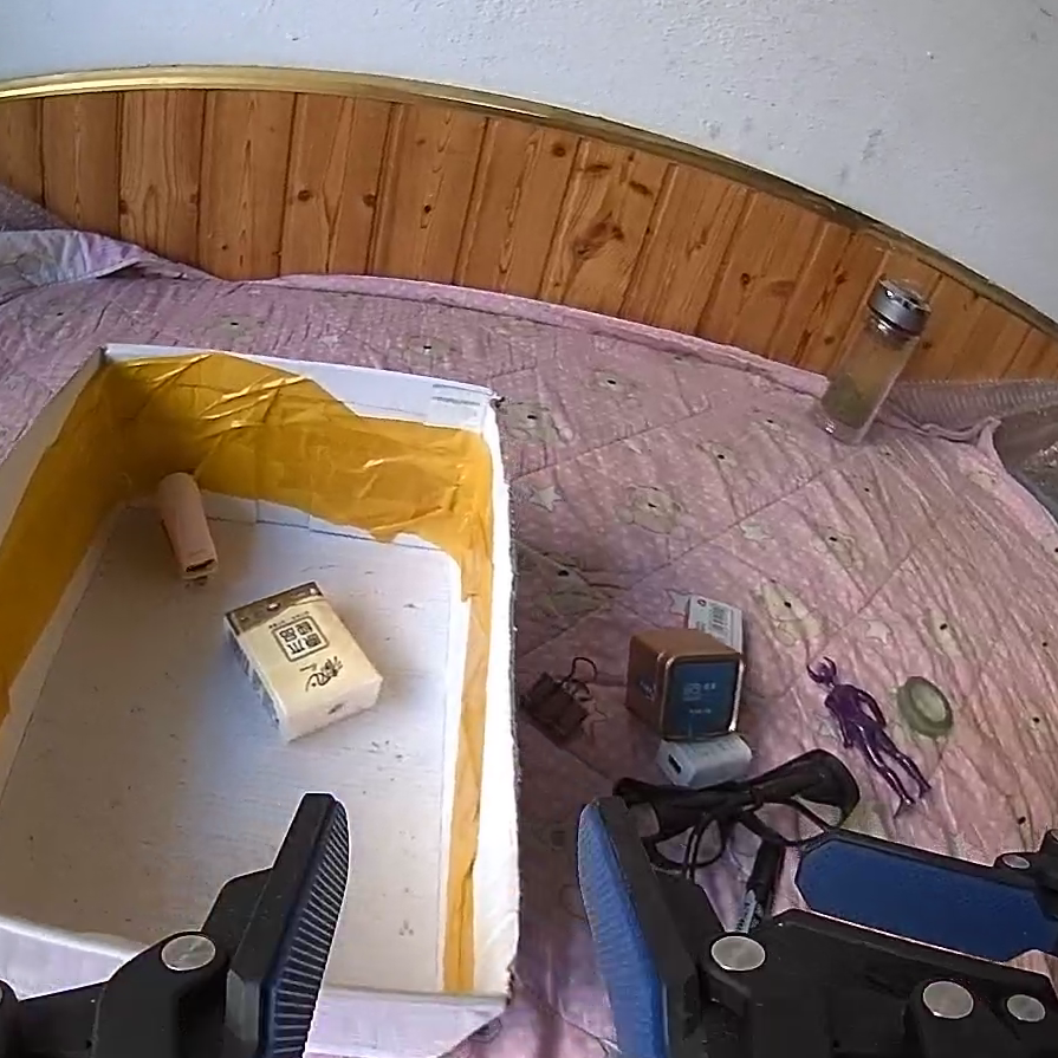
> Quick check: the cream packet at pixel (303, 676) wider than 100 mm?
No.
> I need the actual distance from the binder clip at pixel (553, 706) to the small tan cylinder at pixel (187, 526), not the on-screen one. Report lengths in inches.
They're about 9 in apart.
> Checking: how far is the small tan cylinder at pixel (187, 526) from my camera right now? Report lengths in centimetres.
39 cm, roughly.
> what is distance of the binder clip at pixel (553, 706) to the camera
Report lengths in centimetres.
It's 39 cm away.
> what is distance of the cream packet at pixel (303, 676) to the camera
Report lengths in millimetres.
The camera is 349 mm from the cream packet at pixel (303, 676).
